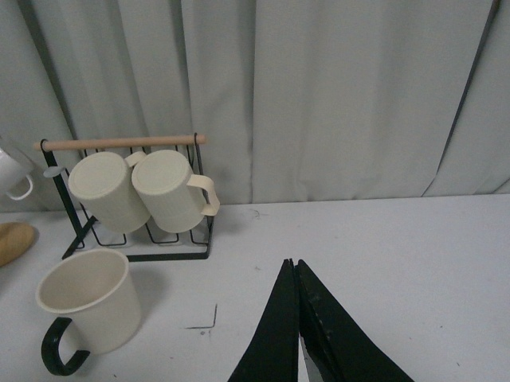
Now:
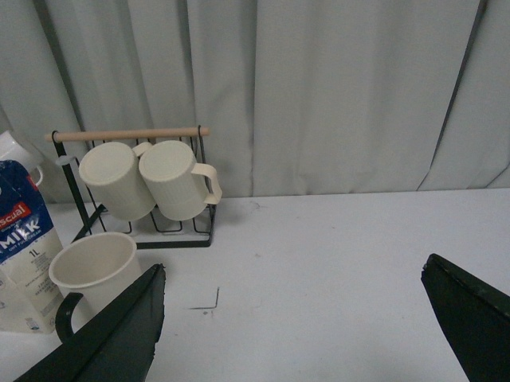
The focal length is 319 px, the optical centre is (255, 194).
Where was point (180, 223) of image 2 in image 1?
[176, 234]
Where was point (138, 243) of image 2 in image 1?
[132, 258]
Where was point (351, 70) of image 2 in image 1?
[355, 73]
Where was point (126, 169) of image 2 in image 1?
[118, 182]
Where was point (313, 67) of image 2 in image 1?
[315, 70]
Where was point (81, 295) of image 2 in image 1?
[70, 320]
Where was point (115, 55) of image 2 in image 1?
[105, 59]
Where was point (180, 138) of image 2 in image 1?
[176, 147]
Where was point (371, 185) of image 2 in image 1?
[375, 191]
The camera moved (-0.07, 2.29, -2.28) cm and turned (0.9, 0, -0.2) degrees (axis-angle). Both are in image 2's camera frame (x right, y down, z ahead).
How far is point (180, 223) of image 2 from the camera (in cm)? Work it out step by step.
Match in image 1: (176, 234)
Lens distortion: small
Corrected for the turn = (176, 234) rotated by (-0.9, 0, 0.2) degrees = (176, 239)
Parallax in y = 239 - 223 = 16 px
Pixels from centre = 239 - 194 = 45 px
Depth = (focal length · move down - pixels from centre · move ahead) / parallax = (319 · 2.29 - 45 · (-2.28)) / 16 = (730.51 - (-102.6)) / 16 = 833.11 / 16 = 52.1 cm
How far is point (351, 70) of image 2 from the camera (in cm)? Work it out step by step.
Match in image 1: (355, 73)
Lens distortion: small
Corrected for the turn = (355, 73) rotated by (-0.9, 0, 0.2) degrees = (355, 79)
Parallax in y = 79 - 70 = 9 px, too small to triangulate
Depth ≈ 49.0 cm
